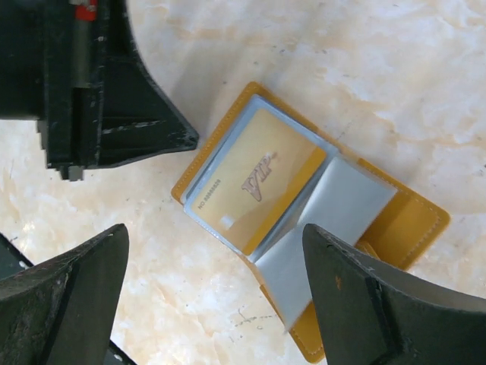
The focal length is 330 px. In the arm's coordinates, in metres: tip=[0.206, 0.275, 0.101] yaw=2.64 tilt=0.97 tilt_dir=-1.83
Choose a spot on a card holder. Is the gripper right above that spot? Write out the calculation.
Card holder: pixel (410, 222)
Spot straight below the gripper: (253, 221)
Error right in the image ≈ 0.096 m
Error up in the image ≈ 0.002 m
Image right, in the arm's axes = (cos(yaw), sin(yaw)) = (cos(2.64), sin(2.64)) = (-0.877, 0.481)
Image up, in the arm's axes = (-sin(yaw), cos(yaw)) = (-0.481, -0.877)
Move = error right * image right + error up * image up = 0.096 * (-0.877, 0.481) + 0.002 * (-0.481, -0.877) = (-0.085, 0.044) m
Target = tip + move = (0.206, 0.275) + (-0.085, 0.044) = (0.121, 0.319) m
Length of the move = sqrt((-0.085)^2 + 0.044^2) = 0.096 m
Lined up (within 0.02 m)? 0.096 >= 0.02, so no
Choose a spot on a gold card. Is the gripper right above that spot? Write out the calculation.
Gold card: pixel (269, 163)
Spot straight below the gripper: (253, 221)
Error right in the image ≈ 0.012 m
Error up in the image ≈ 0.038 m
Image right, in the arm's axes = (cos(yaw), sin(yaw)) = (cos(2.64), sin(2.64)) = (-0.877, 0.481)
Image up, in the arm's axes = (-sin(yaw), cos(yaw)) = (-0.481, -0.877)
Move = error right * image right + error up * image up = 0.012 * (-0.877, 0.481) + 0.038 * (-0.481, -0.877) = (-0.029, -0.028) m
Target = tip + move = (0.206, 0.275) + (-0.029, -0.028) = (0.177, 0.247) m
Length of the move = sqrt((-0.029)^2 + (-0.028)^2) = 0.040 m
Lined up (within 0.02 m)? 0.040 >= 0.02, so no
